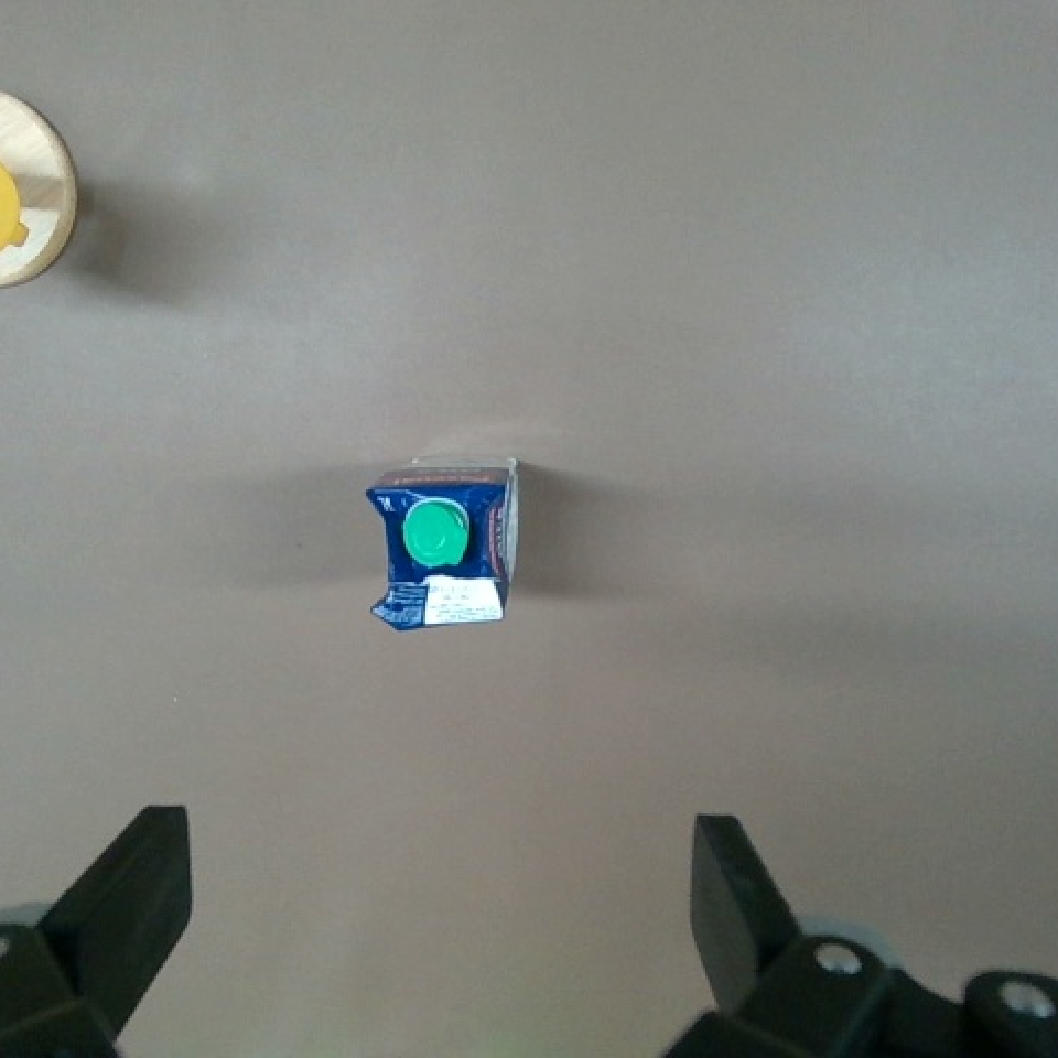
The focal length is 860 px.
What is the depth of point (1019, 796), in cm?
64.2
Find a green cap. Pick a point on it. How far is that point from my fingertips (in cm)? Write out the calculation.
Where the fingertips would meet: at (442, 861), depth ≈ 16.4 cm
Green cap: at (437, 523), depth ≈ 41.8 cm
Forward = object depth − fingertip depth = 41.8 − 16.4 = 25.4 cm
Right of the fingertips ≈ -1.8 cm
Down from the fingertips ≈ -7.0 cm
Distance = √(forward² + right² + down²) = √(25.4² + (-1.8)² + (-7.0)²) = 26.4 cm
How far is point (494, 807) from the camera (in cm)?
65.8
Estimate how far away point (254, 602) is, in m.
0.64
